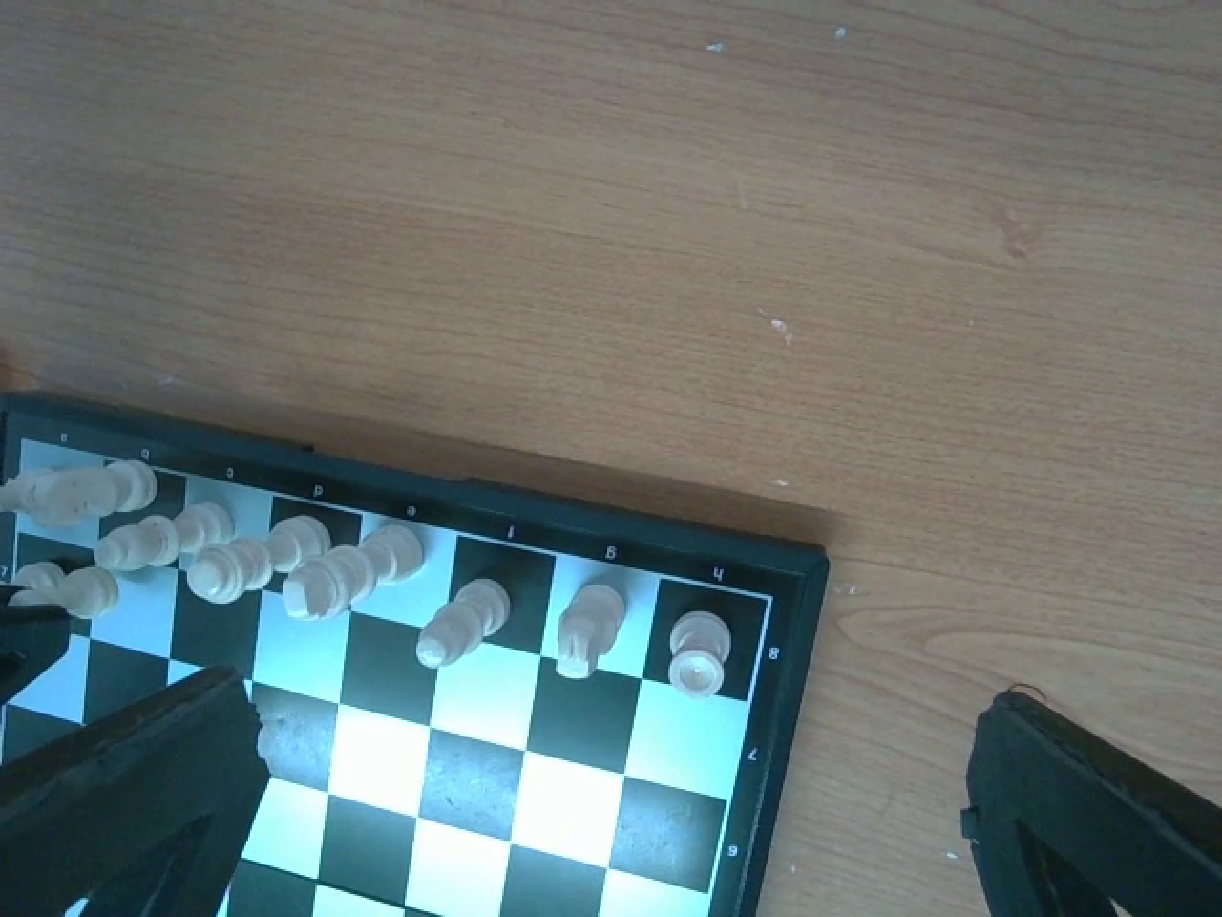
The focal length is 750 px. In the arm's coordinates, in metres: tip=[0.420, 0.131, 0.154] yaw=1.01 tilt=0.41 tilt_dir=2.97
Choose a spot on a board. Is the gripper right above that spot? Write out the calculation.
Board: pixel (489, 784)
Spot straight below the gripper: (692, 543)
Error right in the image ≈ -0.062 m
Error up in the image ≈ -0.079 m
Image right, in the arm's axes = (cos(yaw), sin(yaw)) = (cos(1.01), sin(1.01)) = (0.532, 0.847)
Image up, in the arm's axes = (-sin(yaw), cos(yaw)) = (-0.847, 0.532)
Move = error right * image right + error up * image up = -0.062 * (0.532, 0.847) + (-0.079) * (-0.847, 0.532) = (0.034, -0.095) m
Goal = tip + move = (0.420, 0.131) + (0.034, -0.095) = (0.454, 0.036) m
Distance to move = sqrt(0.034^2 + (-0.095)^2) = 0.101 m
Lined up (within 0.02 m)? 0.101 >= 0.02, so no
